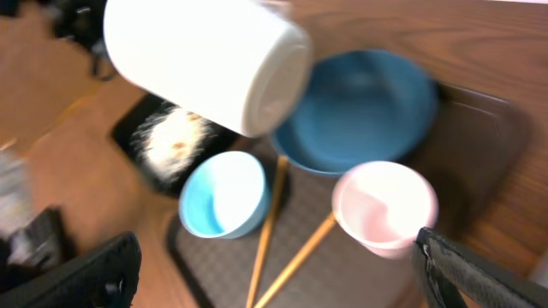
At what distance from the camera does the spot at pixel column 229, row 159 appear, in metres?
approximately 0.393 metres

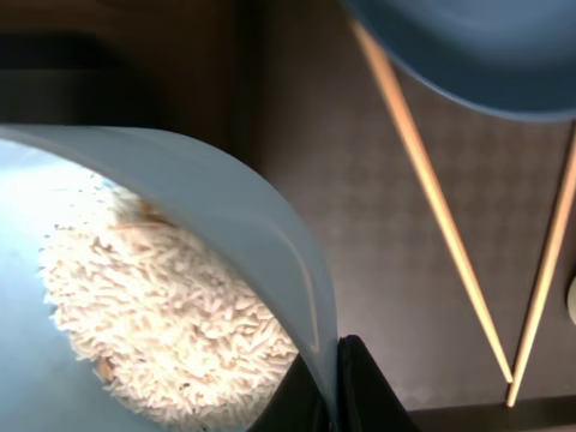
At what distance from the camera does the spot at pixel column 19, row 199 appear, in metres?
approximately 0.115 metres

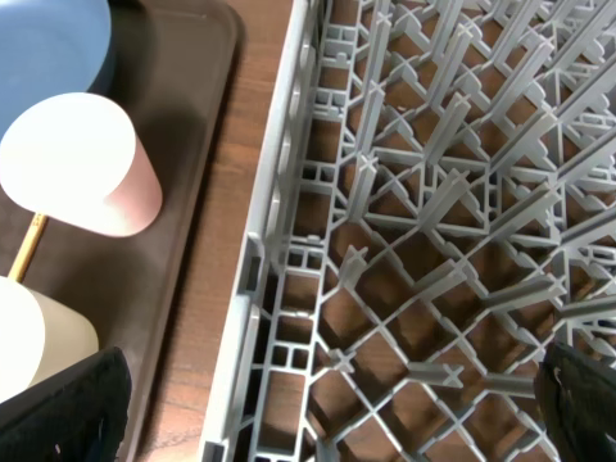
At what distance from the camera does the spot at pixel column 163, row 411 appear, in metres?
approximately 0.280 metres

